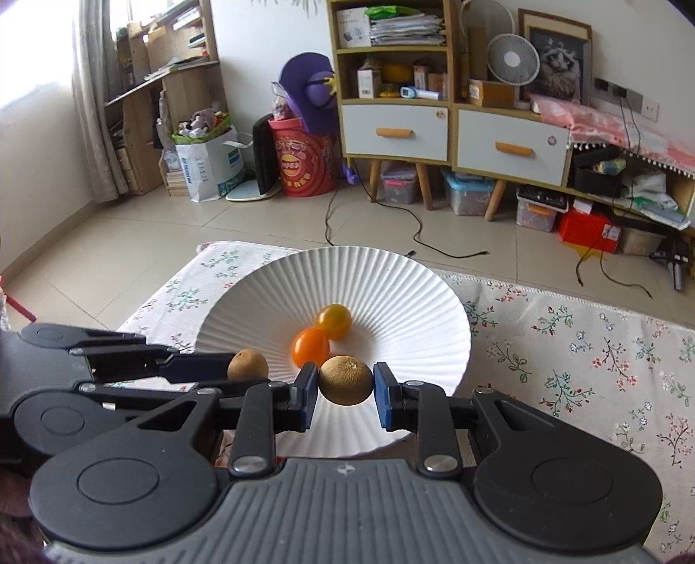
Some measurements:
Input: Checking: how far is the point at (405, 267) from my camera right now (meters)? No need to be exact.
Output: Maybe 0.28 m.
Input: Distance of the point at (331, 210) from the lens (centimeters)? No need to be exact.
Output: Maybe 116 cm.
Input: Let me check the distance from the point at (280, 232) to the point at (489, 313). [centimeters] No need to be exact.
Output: Looks like 93 cm.
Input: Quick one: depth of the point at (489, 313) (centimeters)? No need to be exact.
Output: Around 27 cm.
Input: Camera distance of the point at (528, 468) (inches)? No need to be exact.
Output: The point at (528, 468) sits about 2 in away.
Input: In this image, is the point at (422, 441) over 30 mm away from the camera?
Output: Yes
